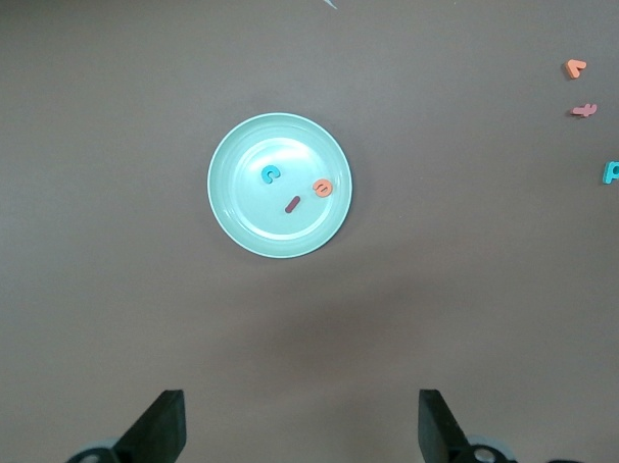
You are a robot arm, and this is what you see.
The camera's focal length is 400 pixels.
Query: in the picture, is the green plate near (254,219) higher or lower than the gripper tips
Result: higher
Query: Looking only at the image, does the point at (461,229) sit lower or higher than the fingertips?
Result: higher
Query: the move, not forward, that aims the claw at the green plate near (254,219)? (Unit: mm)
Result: left by 95; up by 69
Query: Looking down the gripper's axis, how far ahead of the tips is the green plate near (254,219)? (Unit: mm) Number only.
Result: 410
